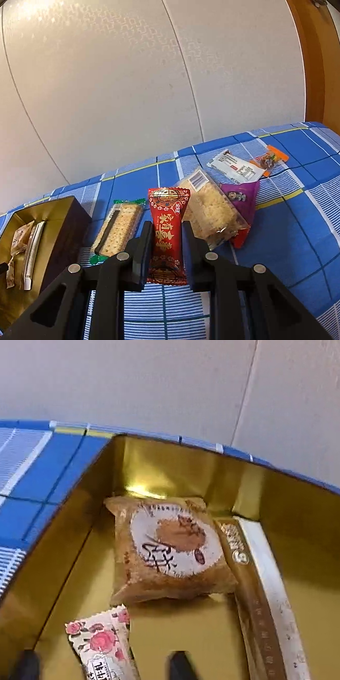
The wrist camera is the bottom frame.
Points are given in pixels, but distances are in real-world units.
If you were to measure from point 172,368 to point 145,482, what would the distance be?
6.16 inches

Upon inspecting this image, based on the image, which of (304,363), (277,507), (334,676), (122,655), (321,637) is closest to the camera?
(122,655)

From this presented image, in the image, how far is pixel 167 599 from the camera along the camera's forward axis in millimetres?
176

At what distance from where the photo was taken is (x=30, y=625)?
0.418ft

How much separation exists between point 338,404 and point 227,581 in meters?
0.279

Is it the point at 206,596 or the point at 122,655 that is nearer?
the point at 122,655

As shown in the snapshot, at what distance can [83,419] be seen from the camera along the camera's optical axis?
1.153ft

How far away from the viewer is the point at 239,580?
0.597 feet

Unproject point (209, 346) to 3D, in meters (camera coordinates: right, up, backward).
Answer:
(0.050, 0.174, -0.295)

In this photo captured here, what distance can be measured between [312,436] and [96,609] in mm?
320

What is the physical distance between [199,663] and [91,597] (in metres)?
0.071

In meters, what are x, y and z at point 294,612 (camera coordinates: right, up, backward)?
(0.086, -0.063, -0.188)

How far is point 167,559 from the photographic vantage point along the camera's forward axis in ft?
0.544

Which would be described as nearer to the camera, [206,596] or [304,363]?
[206,596]

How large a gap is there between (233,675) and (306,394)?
0.303m

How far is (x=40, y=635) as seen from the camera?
0.464ft

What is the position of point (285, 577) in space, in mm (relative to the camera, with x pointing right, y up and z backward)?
(84, -44, -210)

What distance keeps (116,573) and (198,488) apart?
0.101 meters

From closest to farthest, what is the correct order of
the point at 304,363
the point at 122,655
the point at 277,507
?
the point at 122,655, the point at 277,507, the point at 304,363

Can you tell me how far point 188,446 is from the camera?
0.713ft

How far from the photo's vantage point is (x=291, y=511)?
233 mm

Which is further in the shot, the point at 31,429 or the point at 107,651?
the point at 31,429

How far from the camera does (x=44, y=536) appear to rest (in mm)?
131
